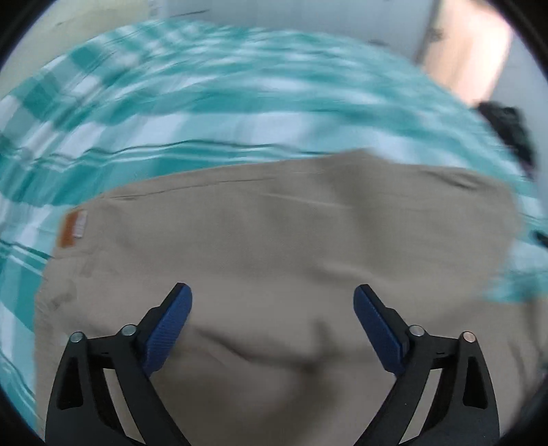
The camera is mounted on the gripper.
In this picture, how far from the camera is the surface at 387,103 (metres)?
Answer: 0.366 m
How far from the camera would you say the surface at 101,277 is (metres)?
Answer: 0.124 m
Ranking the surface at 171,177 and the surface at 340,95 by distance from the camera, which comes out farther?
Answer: the surface at 340,95
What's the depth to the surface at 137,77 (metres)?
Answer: 0.355 m
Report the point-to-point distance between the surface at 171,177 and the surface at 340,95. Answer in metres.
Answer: 0.357 m
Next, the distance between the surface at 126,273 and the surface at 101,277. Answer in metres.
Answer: 0.025 m
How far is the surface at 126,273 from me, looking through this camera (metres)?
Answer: 0.131 m
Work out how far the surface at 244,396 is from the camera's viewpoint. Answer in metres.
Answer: 0.104 m
